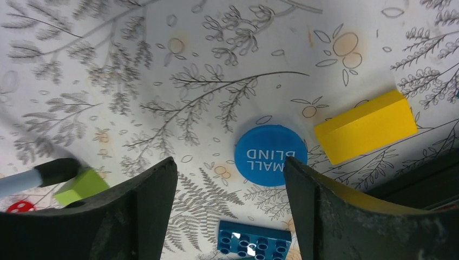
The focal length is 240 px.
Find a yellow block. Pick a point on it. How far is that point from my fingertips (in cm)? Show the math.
Where the fingertips would meet: pixel (230, 161), depth ≈ 14.9 cm
Yellow block: pixel (368, 127), depth ≈ 13.3 cm
Ahead = object depth − fingertip depth = 13.3 − 14.9 = -1.6 cm
Right of the fingertips ≈ 7.9 cm
Down from the fingertips ≈ -2.2 cm
Straight-line distance = √(ahead² + right² + down²) = √((-1.6)² + 7.9² + (-2.2)²) = 8.4 cm
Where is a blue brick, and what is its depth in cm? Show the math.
Pixel: (254, 242)
Edge pixels: (217, 236), (288, 248)
Apparent size = √((288 − 217)² + (248 − 236)²) = 72 px
Actual size ≈ 6.2 cm
Depth = focal length × actual size ÷ apparent size = 240 × 6.2 ÷ 72 = 20.7 cm
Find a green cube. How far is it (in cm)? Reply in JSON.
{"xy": [82, 186], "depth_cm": 18.5}
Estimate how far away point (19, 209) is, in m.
0.23
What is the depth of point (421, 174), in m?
0.14
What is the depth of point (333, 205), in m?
0.08
